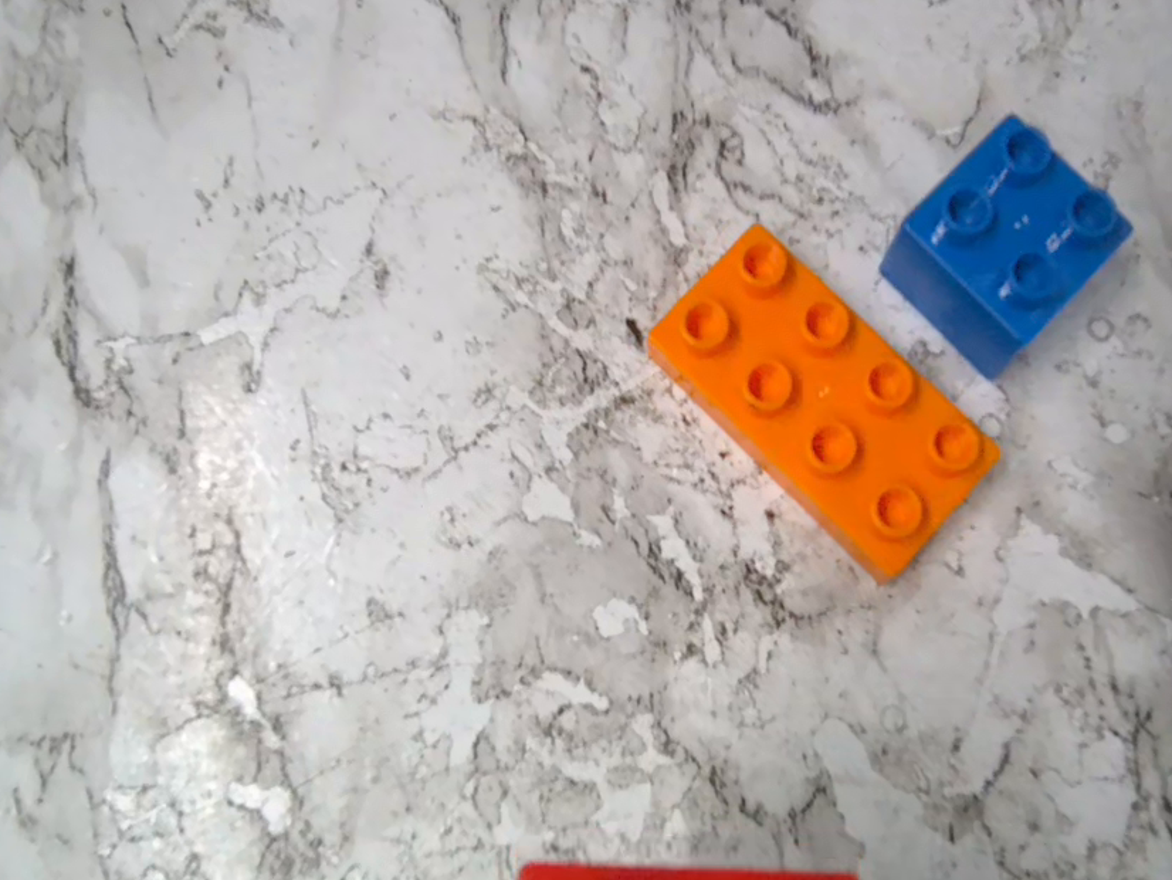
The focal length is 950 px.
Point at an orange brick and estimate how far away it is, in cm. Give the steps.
Position in the image: (817, 399)
Opposite edges: (700, 280), (944, 520)
Apparent span = √((944 - 700)² + (520 - 280)²) = 342 px
Real span ≈ 6.2 cm
Depth = focal length · real span / apparent span = 950 · 6.2 / 342 = 17.2 cm
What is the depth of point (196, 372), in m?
0.187
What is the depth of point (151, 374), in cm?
18.6
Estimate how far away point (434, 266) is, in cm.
19.2
